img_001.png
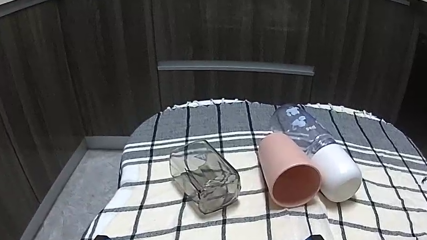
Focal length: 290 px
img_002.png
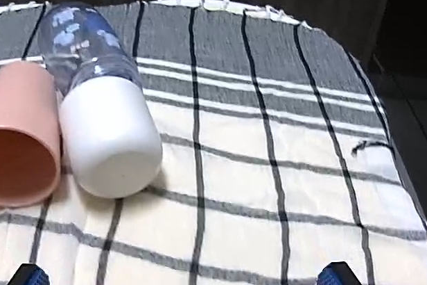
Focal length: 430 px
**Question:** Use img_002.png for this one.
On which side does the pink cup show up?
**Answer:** left

